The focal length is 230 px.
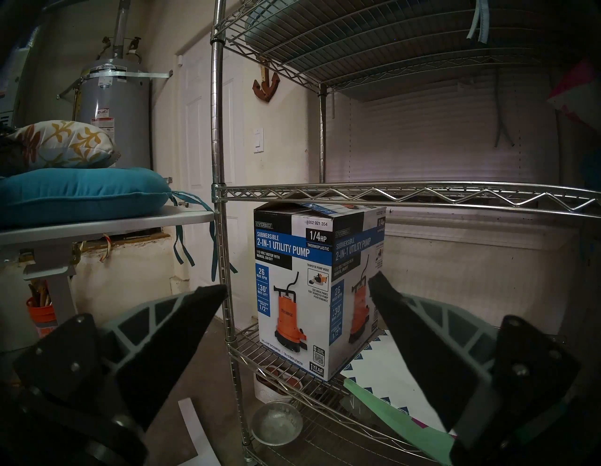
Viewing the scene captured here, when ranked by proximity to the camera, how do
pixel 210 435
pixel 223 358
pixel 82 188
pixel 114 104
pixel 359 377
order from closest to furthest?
pixel 82 188 → pixel 359 377 → pixel 210 435 → pixel 223 358 → pixel 114 104

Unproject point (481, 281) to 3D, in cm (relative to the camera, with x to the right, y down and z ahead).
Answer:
(55.7, 16.4, 61.8)

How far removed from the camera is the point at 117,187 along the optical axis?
0.339 m

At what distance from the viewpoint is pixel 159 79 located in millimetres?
1784

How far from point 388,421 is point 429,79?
0.893 metres

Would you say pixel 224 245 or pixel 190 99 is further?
pixel 190 99

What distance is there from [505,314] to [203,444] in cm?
115.8

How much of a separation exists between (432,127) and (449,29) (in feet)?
1.165

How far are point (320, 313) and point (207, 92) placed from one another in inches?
61.03

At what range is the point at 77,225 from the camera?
0.307 metres

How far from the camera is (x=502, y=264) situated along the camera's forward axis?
57.9cm

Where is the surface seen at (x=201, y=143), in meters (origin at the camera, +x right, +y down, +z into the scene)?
(-0.646, -0.570, 1.485)

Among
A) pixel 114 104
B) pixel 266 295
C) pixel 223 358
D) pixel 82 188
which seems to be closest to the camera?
pixel 82 188

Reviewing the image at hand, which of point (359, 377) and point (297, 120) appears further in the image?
point (297, 120)

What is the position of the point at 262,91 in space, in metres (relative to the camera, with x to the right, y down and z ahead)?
(-0.164, -0.643, 1.027)

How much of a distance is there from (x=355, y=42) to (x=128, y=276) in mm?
2040

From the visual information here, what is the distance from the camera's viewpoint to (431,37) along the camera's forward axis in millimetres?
436

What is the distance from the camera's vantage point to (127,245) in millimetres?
1632

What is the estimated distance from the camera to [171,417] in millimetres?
846

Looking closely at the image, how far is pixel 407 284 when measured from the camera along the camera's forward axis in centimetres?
76.1

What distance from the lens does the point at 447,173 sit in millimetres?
705

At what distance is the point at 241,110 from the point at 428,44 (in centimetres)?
95.6

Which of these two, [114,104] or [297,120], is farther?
[114,104]
